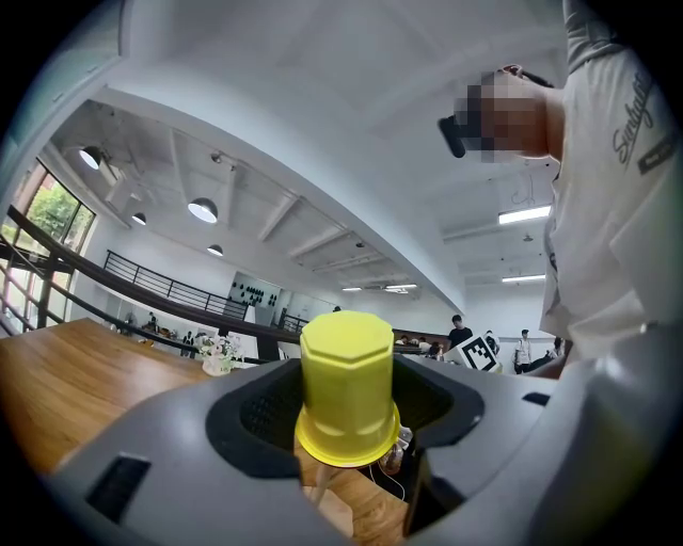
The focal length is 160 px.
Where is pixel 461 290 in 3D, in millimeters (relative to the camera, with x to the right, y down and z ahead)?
(3649, 511, 4299)

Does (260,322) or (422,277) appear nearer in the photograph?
(422,277)

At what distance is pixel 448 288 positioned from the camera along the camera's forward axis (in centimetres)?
338.9

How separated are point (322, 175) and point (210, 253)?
614.8 cm

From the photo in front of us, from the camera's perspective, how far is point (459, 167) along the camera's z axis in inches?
76.47

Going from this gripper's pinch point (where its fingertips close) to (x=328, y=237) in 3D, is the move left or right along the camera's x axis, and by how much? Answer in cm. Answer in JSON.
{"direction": "left", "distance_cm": 44.0}

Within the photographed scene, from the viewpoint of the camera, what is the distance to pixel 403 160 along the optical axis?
2171mm

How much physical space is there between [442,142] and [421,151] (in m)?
0.350

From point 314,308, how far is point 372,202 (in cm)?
600.2

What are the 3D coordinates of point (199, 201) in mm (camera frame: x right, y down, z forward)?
(-2151, -1096, 1808)

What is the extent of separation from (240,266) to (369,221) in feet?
19.533

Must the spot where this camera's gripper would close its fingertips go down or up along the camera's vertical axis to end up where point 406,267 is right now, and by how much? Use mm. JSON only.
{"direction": "up", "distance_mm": 162}

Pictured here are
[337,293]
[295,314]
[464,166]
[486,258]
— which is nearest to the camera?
[464,166]

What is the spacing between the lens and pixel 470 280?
453.5 centimetres

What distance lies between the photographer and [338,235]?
4297 mm

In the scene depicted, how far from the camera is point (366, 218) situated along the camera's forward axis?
1.672 meters

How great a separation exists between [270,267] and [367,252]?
421.9 cm

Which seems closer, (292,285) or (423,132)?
(423,132)

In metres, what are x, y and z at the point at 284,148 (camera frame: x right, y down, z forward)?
(-0.493, -1.058, 1.110)

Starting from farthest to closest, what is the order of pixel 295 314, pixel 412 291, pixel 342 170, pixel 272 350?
pixel 295 314 > pixel 412 291 > pixel 272 350 > pixel 342 170

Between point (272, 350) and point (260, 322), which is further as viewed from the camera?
point (260, 322)

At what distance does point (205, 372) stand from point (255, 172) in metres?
3.880

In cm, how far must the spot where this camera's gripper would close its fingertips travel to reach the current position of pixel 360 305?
755.3

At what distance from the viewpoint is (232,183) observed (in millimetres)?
3094

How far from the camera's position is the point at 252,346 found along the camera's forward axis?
3483 millimetres

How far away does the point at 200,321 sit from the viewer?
722 millimetres

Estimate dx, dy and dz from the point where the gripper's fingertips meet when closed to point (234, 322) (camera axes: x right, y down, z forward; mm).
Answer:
(-669, 243, 741)
